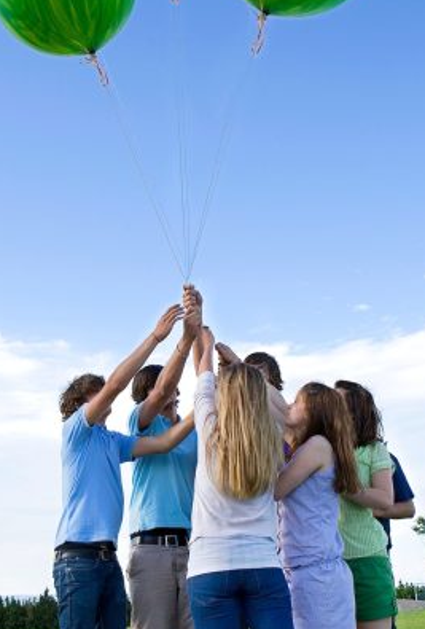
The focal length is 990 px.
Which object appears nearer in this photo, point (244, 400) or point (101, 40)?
point (244, 400)

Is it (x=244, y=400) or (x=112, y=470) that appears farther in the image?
(x=112, y=470)

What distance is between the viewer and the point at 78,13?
5.60 m

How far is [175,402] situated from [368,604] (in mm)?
1624

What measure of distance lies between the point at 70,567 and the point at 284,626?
57.7 inches

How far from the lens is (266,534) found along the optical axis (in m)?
4.48

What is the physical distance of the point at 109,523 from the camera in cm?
545

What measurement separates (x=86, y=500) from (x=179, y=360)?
2.98ft

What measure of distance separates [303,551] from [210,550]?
57cm

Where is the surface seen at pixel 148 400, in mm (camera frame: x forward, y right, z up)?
(5713, -363, -486)

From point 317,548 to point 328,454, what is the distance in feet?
1.47

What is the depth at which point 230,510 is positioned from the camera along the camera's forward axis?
4.49 meters

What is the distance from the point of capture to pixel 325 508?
481 cm

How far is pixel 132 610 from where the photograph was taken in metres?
5.76

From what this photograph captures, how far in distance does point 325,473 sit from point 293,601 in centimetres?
62

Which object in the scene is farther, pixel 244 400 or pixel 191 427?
pixel 191 427

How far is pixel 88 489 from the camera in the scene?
18.0ft

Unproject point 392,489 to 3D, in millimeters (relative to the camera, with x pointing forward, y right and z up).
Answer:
(5271, 941, -911)

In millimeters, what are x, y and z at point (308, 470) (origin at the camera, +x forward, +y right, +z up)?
(4726, 449, -728)

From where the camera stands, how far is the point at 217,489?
4.52 metres

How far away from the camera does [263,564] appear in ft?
14.5
